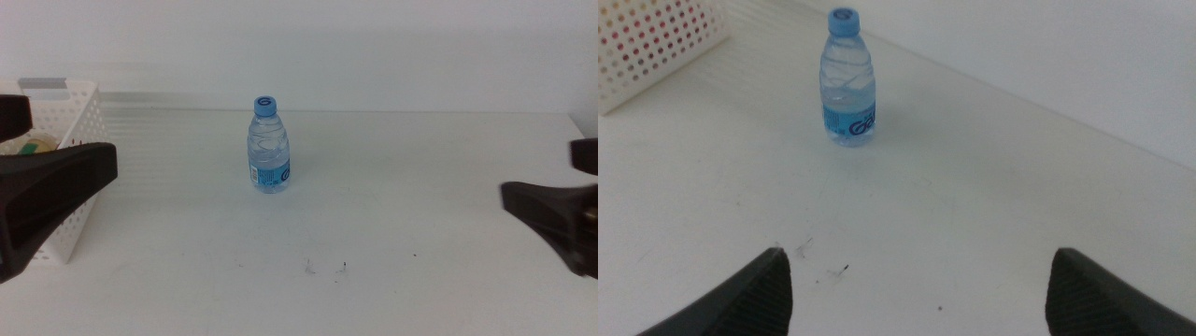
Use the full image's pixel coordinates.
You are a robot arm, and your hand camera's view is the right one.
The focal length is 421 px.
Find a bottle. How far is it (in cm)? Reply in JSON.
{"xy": [848, 79], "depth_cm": 46.1}
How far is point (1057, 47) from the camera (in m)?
0.550
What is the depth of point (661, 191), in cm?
47.0
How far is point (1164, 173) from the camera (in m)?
0.571
